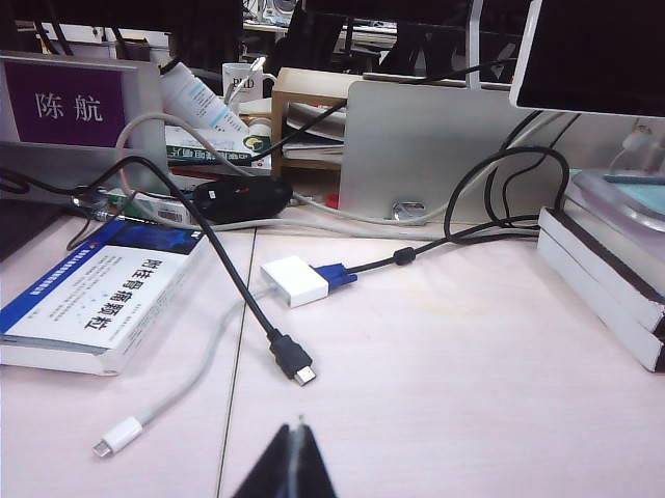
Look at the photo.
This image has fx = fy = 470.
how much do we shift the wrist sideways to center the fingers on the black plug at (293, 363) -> 2.6 cm left
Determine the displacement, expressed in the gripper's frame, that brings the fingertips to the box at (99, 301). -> 17.5 cm left, 12.7 cm down and 22.6 cm forward
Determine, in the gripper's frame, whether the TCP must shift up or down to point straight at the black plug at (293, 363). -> down
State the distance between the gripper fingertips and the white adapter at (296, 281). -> 32.5 cm
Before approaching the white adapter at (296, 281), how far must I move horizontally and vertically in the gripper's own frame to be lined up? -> 3.3 cm left and 14.8 cm down
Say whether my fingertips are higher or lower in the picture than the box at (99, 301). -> lower
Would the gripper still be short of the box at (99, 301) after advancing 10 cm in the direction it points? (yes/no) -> yes
